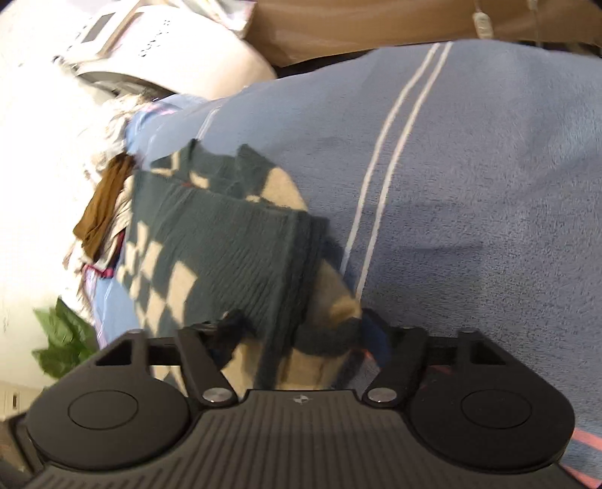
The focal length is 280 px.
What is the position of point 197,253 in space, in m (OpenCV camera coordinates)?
(-0.084, 0.009, 0.211)

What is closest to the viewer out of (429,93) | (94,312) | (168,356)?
(168,356)

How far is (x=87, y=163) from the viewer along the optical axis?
0.718 m

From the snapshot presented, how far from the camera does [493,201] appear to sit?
0.357 feet

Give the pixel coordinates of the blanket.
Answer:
[489,188]

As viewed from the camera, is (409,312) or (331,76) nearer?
(409,312)

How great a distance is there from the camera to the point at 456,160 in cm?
12.8

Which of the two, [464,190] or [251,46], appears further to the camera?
[251,46]

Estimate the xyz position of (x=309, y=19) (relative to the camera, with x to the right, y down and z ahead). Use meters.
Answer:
(0.023, -0.814, 0.779)

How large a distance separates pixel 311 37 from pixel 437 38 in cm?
49.4

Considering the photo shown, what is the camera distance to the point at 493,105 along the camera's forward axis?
0.116 meters

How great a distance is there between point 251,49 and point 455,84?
1.072 metres

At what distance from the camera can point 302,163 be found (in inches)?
8.14

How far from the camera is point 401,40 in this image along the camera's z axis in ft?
2.389

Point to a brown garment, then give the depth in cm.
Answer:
(105, 203), 50.0 cm

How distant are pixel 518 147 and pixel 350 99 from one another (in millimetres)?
135

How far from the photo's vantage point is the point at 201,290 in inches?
7.60

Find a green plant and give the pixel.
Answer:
(64, 342)

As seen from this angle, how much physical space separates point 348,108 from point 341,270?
125mm

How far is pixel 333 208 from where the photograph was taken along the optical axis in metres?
0.176
